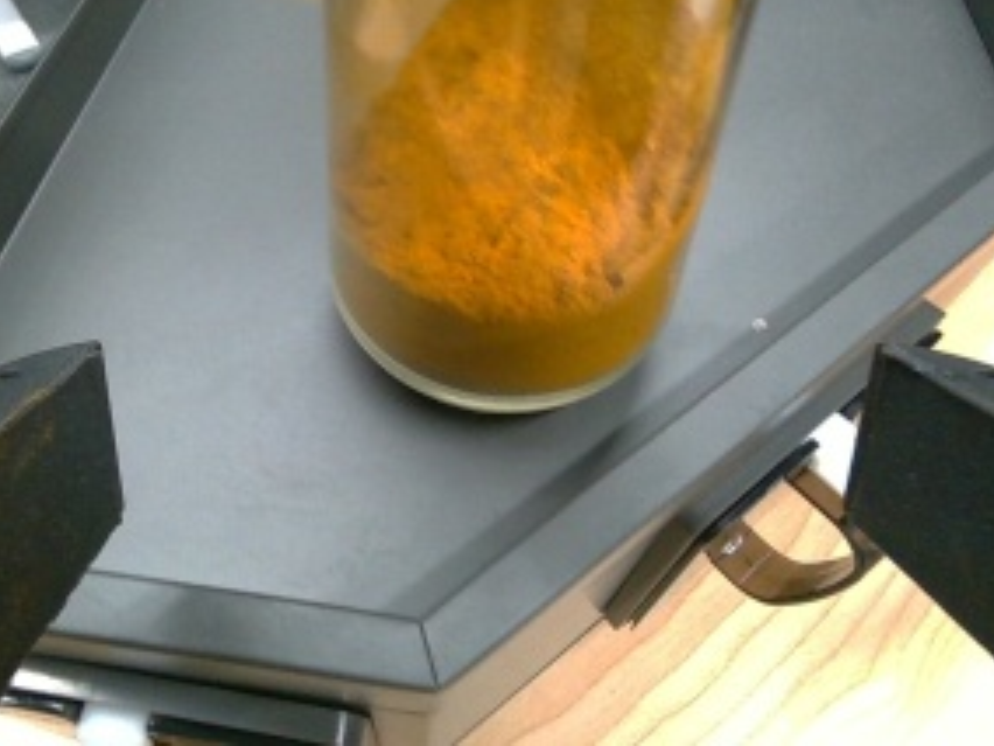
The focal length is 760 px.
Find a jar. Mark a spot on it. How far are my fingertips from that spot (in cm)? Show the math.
Where the fingertips would meet: at (467, 376), depth ≈ 11.4 cm
Jar: at (533, 22), depth ≈ 10.0 cm
Ahead = object depth − fingertip depth = 10.0 − 11.4 = -1.4 cm
Right of the fingertips ≈ 0.8 cm
Down from the fingertips ≈ -4.7 cm
Total distance = √(ahead² + right² + down²) = √((-1.4)² + 0.8² + (-4.7)²) = 5.0 cm
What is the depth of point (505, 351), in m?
0.138
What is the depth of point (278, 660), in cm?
11.2
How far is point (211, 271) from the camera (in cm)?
18.3
